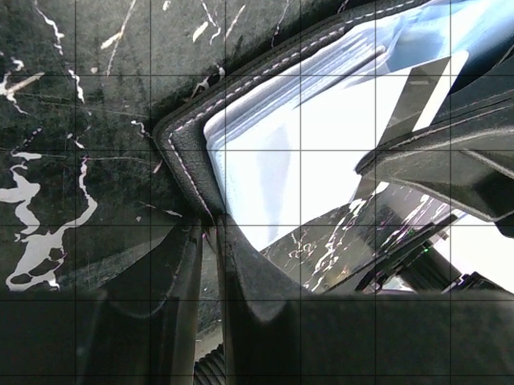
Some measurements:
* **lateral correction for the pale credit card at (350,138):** Right
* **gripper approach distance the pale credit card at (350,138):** 1.3 centimeters
